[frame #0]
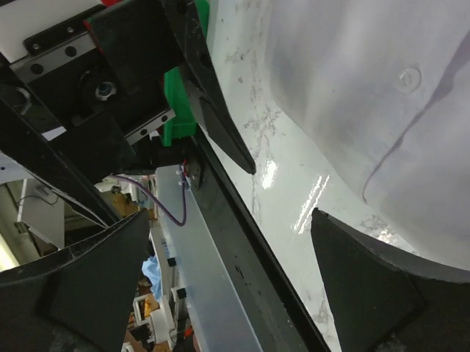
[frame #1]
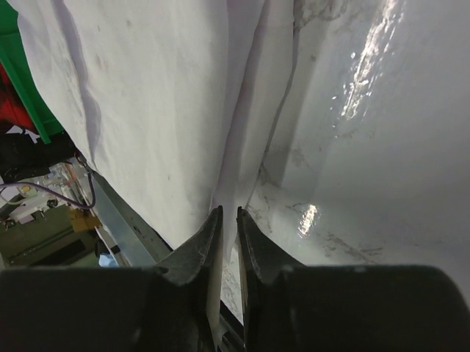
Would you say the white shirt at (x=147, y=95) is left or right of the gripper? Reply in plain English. The answer is left.
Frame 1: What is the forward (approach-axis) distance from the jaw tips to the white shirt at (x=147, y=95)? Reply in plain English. 3.5 centimeters from the fingertips.
